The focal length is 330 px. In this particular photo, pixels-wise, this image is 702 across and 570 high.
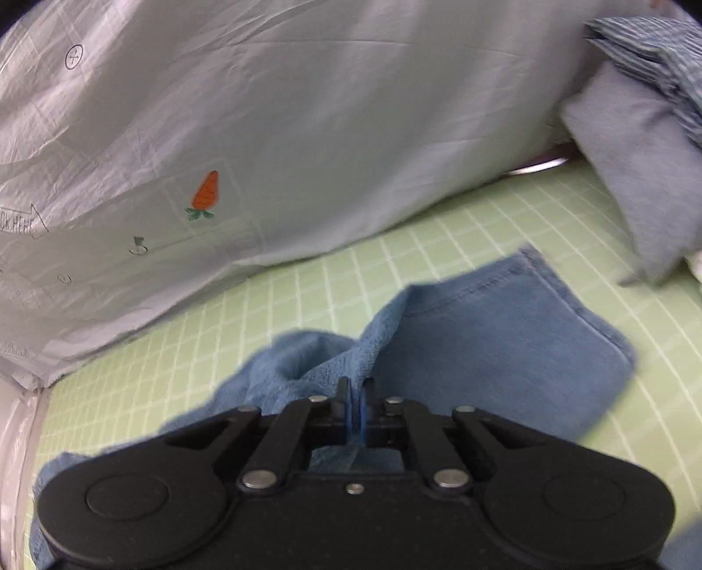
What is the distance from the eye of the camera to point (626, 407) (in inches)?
6.69

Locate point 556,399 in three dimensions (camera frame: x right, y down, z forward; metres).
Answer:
(0.142, 0.067, 0.196)

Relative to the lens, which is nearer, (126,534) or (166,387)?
(126,534)

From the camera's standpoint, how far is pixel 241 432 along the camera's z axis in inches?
2.99

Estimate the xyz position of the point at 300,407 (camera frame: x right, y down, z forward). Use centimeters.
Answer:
(-1.7, 3.0, 9.3)

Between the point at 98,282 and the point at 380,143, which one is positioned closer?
the point at 380,143

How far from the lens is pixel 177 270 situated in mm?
411

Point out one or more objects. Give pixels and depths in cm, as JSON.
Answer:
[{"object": "carrot drawing", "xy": [207, 192], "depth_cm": 32.3}, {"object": "jeans", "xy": [504, 328], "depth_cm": 25.1}]

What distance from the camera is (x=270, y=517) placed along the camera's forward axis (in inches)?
1.79

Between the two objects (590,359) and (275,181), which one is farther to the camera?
(275,181)

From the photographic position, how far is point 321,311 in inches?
13.25

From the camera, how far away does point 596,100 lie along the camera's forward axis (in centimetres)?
24.5

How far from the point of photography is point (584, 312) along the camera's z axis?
0.228 meters

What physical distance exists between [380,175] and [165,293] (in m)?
0.353

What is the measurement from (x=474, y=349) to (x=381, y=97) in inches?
10.01

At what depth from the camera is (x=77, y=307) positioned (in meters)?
0.421

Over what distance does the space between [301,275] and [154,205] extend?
0.200 m
